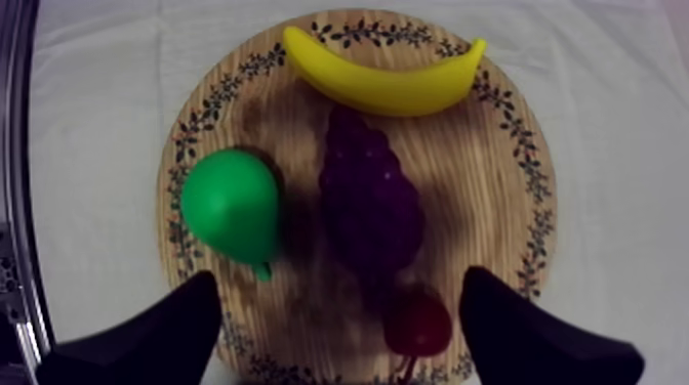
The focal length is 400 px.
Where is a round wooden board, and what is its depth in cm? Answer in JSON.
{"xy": [523, 143], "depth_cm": 28.5}
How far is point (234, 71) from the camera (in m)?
0.27
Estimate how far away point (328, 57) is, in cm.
25.1
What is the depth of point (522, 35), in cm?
29.6
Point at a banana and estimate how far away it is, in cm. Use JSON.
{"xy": [386, 76], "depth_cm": 25.6}
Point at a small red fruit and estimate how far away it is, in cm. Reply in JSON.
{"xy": [418, 322], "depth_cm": 24.5}
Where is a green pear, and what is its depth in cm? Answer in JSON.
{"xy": [231, 205], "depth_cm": 22.4}
